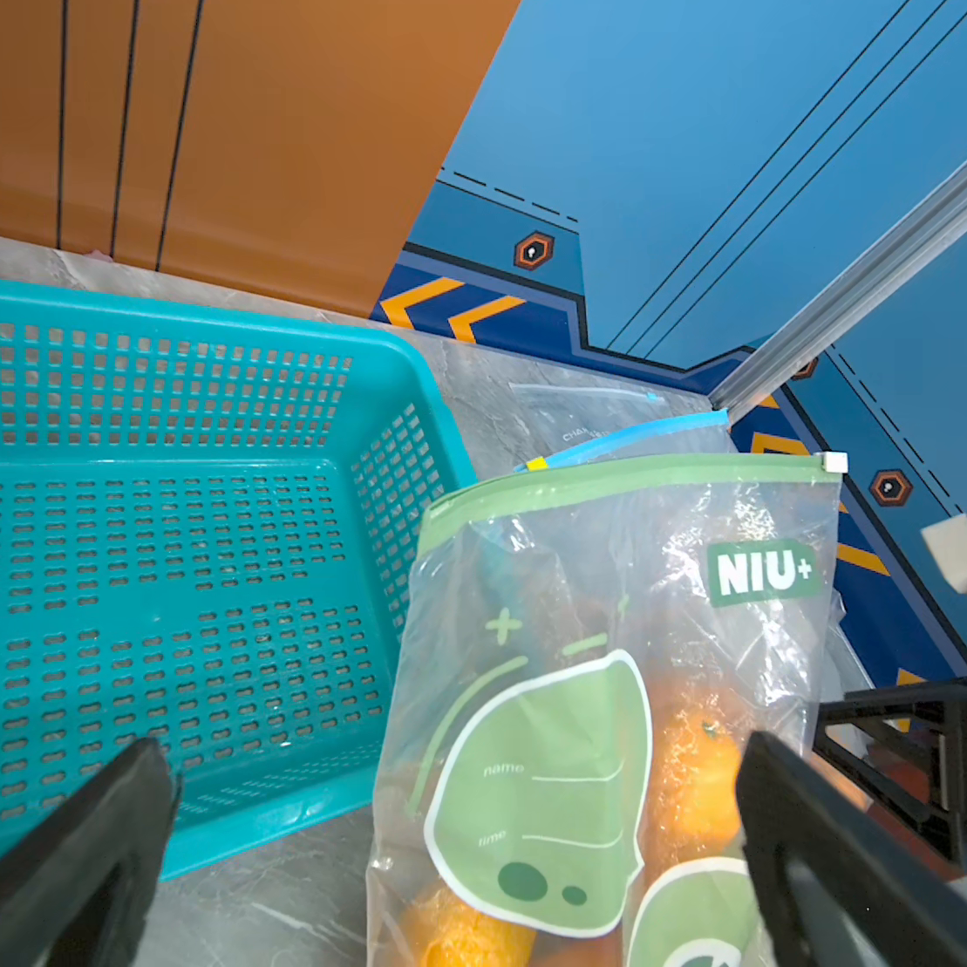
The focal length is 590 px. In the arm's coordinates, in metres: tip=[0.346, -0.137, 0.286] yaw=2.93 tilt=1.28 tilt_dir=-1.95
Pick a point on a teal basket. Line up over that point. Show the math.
Teal basket: at (0, 535)
Spot straight below the gripper: (171, 940)
Error right in the image: about -0.140 m
Error up in the image: about 0.158 m
Image right, in the arm's axes = (cos(yaw), sin(yaw)) = (cos(2.93), sin(2.93)) = (-0.978, 0.210)
Image up, in the arm's axes = (-sin(yaw), cos(yaw)) = (-0.210, -0.978)
Move = error right * image right + error up * image up = -0.140 * (-0.978, 0.210) + 0.158 * (-0.210, -0.978) = (0.104, -0.184) m
Goal = tip + move = (0.346, -0.137) + (0.104, -0.184) = (0.450, -0.321) m
Length of the move = sqrt(0.104^2 + (-0.184)^2) = 0.211 m
Lined up to begin with (within 0.02 m)? 0.211 >= 0.02, so no
